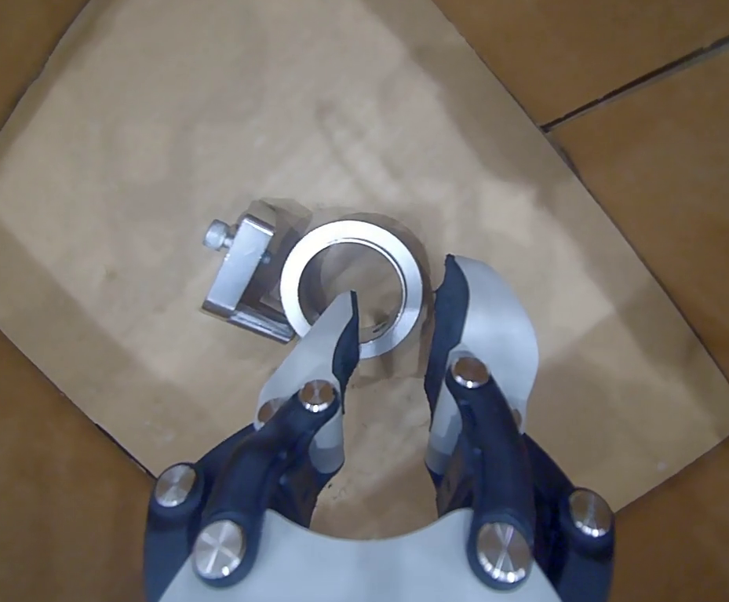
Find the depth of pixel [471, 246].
About 13.2 cm.
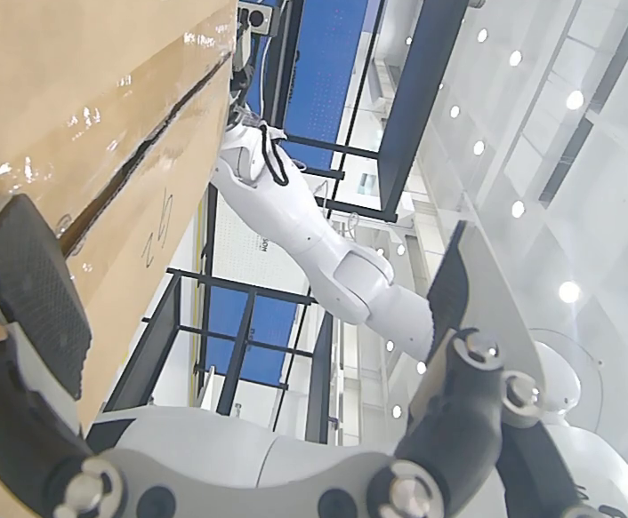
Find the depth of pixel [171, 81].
About 18.7 cm.
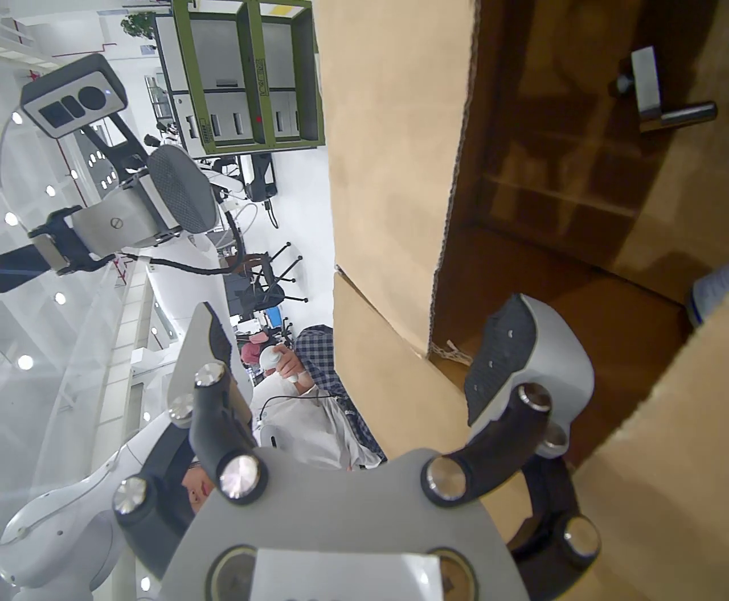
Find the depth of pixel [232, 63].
About 133.2 cm.
